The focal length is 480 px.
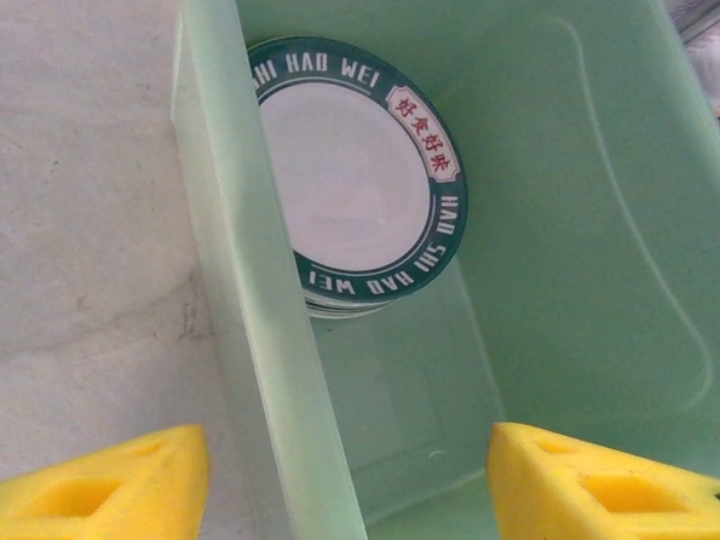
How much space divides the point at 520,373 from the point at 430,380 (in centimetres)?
6.8

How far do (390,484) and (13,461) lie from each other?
0.701 ft

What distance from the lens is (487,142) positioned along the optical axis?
354 mm

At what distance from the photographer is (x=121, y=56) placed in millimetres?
314

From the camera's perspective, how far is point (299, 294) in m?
0.117

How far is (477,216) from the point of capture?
14.56 inches

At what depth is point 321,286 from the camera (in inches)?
10.57

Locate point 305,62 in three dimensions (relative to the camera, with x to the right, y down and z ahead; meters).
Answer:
(-0.036, -0.137, 0.311)

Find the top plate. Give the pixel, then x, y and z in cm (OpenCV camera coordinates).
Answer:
(357, 172), at (-0.2, -6.6, 32.4)

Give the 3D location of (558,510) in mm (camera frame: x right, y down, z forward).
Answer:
(27, 33, 66)

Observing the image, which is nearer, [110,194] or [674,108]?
[674,108]

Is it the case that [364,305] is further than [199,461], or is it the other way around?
[364,305]

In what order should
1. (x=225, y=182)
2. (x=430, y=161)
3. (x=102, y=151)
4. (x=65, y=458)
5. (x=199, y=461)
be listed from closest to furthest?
1. (x=199, y=461)
2. (x=225, y=182)
3. (x=65, y=458)
4. (x=102, y=151)
5. (x=430, y=161)

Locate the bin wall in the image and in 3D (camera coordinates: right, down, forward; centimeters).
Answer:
(266,378), at (-2.2, 2.6, 11.2)

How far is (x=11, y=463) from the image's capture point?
227 millimetres

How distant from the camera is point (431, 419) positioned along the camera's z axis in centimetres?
33.9

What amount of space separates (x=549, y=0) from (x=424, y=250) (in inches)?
6.77

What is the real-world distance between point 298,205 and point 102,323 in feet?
0.436

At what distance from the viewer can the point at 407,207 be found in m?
0.330
